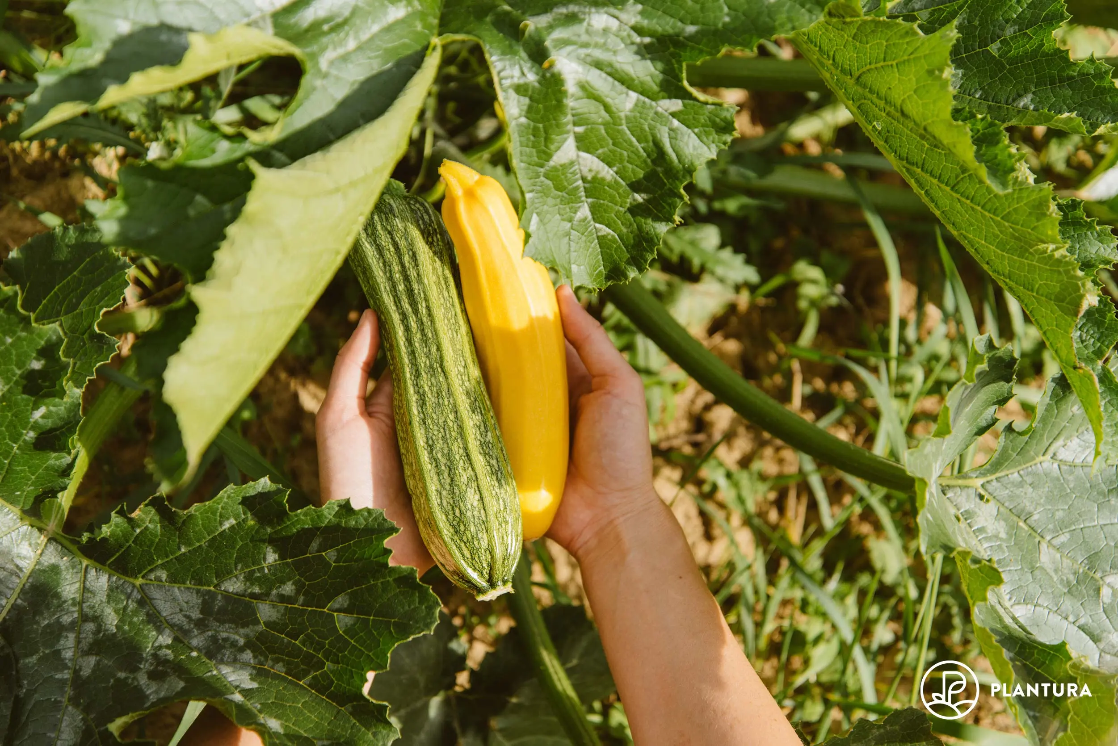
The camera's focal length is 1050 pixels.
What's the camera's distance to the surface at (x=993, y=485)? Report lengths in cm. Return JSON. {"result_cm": 60.4}
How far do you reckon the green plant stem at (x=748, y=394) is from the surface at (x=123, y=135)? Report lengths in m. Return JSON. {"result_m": 0.411}
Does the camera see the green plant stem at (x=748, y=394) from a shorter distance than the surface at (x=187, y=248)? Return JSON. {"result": false}
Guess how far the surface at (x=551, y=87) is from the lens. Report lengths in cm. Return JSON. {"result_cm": 48.6}
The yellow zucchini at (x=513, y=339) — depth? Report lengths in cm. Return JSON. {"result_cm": 63.2}
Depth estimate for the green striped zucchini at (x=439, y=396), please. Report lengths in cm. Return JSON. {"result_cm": 61.8}
